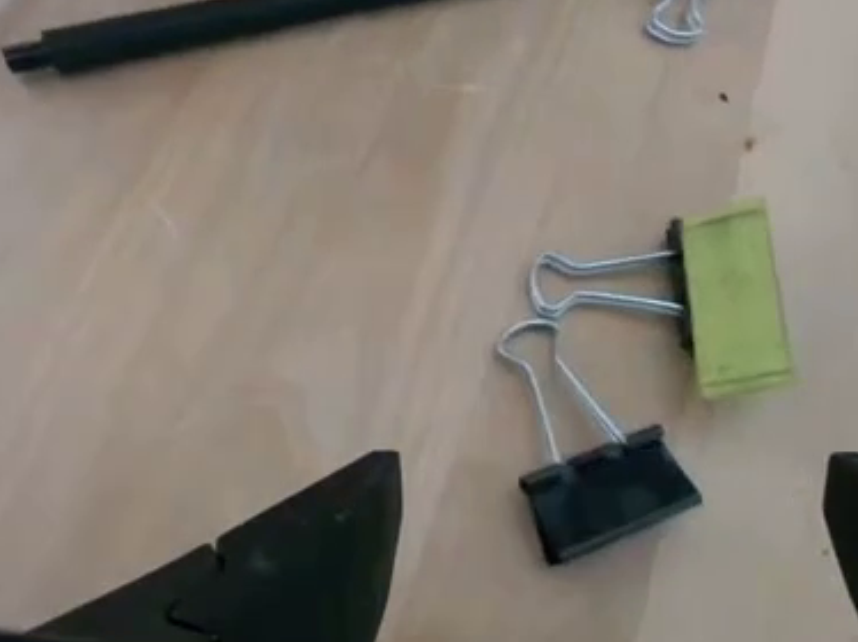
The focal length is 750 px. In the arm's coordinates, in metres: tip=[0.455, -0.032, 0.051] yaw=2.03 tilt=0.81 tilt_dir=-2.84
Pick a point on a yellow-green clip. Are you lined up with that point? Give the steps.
Yellow-green clip: at (739, 296)
Where the gripper would land if it went straight down: (559, 540)
Error right in the picture ≈ 0.040 m
Error up in the picture ≈ 0.053 m
Picture right, in the arm's axes = (cos(yaw), sin(yaw)) = (cos(2.03), sin(2.03)) = (-0.443, 0.896)
Picture up, in the arm's axes = (-sin(yaw), cos(yaw)) = (-0.896, -0.443)
Move = error right × picture right + error up × picture up = 0.040 × (-0.443, 0.896) + 0.053 × (-0.896, -0.443) = (-0.065, 0.012) m
Goal = tip + move = (0.455, -0.032) + (-0.065, 0.012) = (0.390, -0.020) m
Length of the move = √((-0.065)² + 0.012²) = 0.066 m
Lined up (within 0.02 m)? 0.066 ≥ 0.02, so no
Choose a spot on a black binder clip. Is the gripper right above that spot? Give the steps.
Black binder clip: at (606, 496)
Where the gripper would land if it went straight down: (559, 540)
Error right in the picture ≈ 0.009 m
Error up in the picture ≈ 0.010 m
Picture right, in the arm's axes = (cos(yaw), sin(yaw)) = (cos(2.03), sin(2.03)) = (-0.443, 0.896)
Picture up, in the arm's axes = (-sin(yaw), cos(yaw)) = (-0.896, -0.443)
Move = error right × picture right + error up × picture up = 0.009 × (-0.443, 0.896) + 0.010 × (-0.896, -0.443) = (-0.013, 0.004) m
Goal = tip + move = (0.455, -0.032) + (-0.013, 0.004) = (0.442, -0.028) m
Length of the move = √((-0.013)² + 0.004²) = 0.014 m
Lined up (within 0.02 m)? 0.014 < 0.02, so yes
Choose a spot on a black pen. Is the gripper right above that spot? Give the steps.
Black pen: at (274, 5)
Where the gripper would land if it went straight down: (559, 540)
Error right in the picture ≈ -0.074 m
Error up in the picture ≈ 0.134 m
Picture right, in the arm's axes = (cos(yaw), sin(yaw)) = (cos(2.03), sin(2.03)) = (-0.443, 0.896)
Picture up, in the arm's axes = (-sin(yaw), cos(yaw)) = (-0.896, -0.443)
Move = error right × picture right + error up × picture up = -0.074 × (-0.443, 0.896) + 0.134 × (-0.896, -0.443) = (-0.087, -0.126) m
Goal = tip + move = (0.455, -0.032) + (-0.087, -0.126) = (0.368, -0.158) m
Length of the move = √((-0.087)² + (-0.126)²) = 0.153 m
Lined up (within 0.02 m)? 0.153 ≥ 0.02, so no
